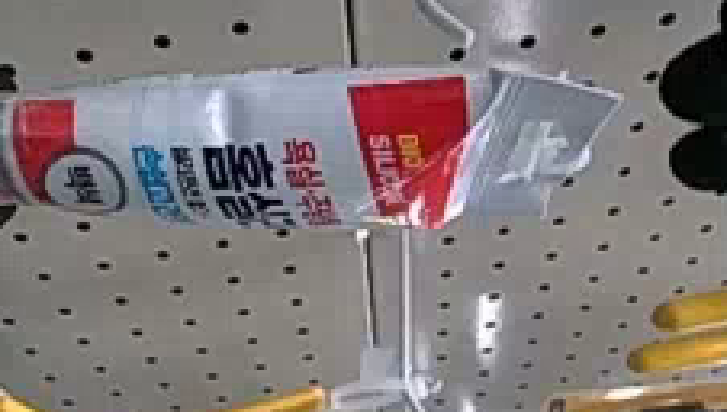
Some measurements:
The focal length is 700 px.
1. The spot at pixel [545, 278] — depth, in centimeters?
Roughly 40.2 centimeters
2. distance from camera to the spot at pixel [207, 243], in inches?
Roughly 12.8 inches
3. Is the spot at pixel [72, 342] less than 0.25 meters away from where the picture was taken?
Nope
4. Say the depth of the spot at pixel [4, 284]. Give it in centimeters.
Roughly 31.9 centimeters
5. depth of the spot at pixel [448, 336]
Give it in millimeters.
Roughly 427 millimeters
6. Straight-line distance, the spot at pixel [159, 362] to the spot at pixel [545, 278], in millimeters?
Roughly 220 millimeters
